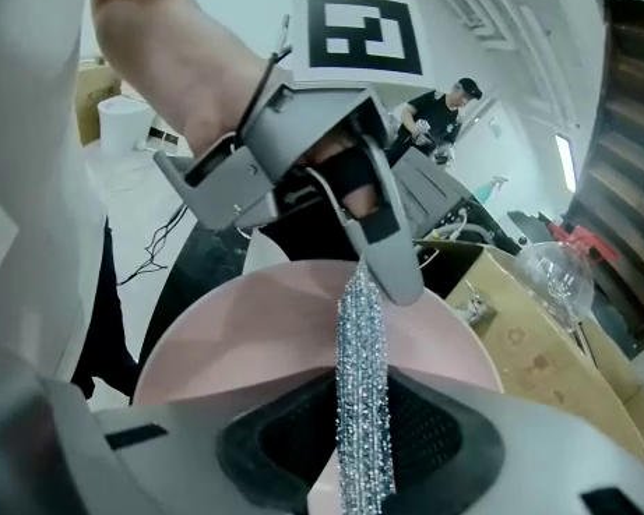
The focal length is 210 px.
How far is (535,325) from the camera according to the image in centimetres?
21.9

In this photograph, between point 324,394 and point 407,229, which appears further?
point 407,229

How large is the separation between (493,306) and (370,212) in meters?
0.37

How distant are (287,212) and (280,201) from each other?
0.02 meters

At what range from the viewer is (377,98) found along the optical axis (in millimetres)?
74

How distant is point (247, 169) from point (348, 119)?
56 mm

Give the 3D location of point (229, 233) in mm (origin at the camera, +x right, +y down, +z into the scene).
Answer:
(-150, -38, 342)

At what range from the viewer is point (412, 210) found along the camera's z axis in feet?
2.59

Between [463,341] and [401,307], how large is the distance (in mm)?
56

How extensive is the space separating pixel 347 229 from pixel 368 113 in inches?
2.22

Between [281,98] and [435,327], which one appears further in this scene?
[435,327]

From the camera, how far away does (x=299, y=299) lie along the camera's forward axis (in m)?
0.15

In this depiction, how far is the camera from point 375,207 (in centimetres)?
10.8

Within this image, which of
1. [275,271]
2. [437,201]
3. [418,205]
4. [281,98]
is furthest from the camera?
[418,205]

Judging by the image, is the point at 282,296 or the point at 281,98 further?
the point at 282,296

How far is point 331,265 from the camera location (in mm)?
141

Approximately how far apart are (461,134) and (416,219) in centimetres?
211.8

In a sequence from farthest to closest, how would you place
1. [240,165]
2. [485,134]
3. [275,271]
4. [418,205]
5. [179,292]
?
[485,134]
[418,205]
[179,292]
[275,271]
[240,165]

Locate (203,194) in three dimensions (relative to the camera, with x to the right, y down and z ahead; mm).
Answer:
(-65, -34, 110)

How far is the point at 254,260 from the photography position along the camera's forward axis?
33.6cm

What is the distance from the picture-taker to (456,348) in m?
0.13

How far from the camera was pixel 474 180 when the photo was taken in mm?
2278

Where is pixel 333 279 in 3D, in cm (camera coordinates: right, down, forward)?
(0.7, 1.5, 14.3)
